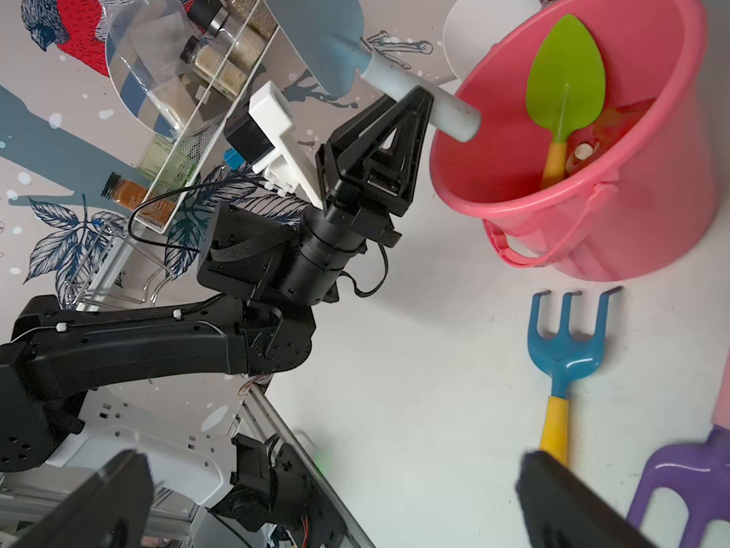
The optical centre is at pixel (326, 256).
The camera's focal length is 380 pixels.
To reach the green spade, what x, y, z offset in cm should be added to the fingertip position? Axes are the camera's: x right, y down, z forward.
Answer: (23.1, -21.0, 28.3)
